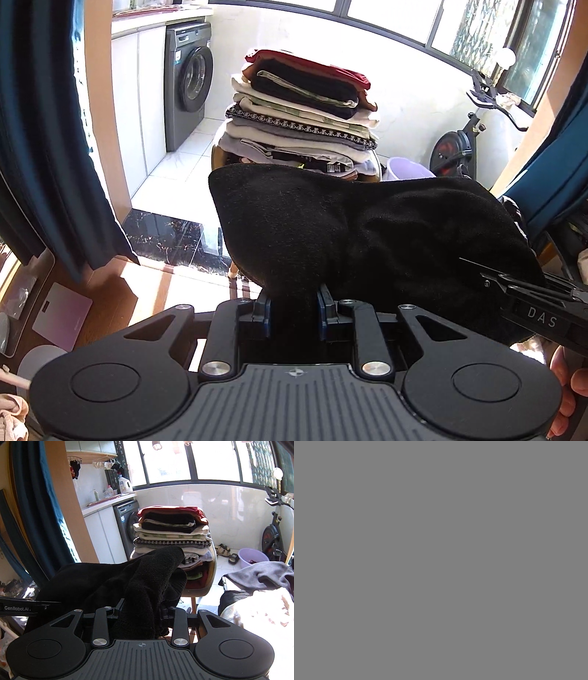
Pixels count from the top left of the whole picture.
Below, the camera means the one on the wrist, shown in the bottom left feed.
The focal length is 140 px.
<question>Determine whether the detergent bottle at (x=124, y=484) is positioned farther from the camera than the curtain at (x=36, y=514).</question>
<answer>Yep</answer>
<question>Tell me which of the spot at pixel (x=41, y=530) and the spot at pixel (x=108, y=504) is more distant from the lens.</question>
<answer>The spot at pixel (x=108, y=504)</answer>
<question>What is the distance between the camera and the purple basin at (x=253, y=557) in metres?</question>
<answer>Approx. 1.35 m</answer>
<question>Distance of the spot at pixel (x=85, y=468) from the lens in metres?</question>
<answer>Approx. 1.45 m</answer>
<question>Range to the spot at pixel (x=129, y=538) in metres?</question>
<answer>Approx. 1.77 m</answer>
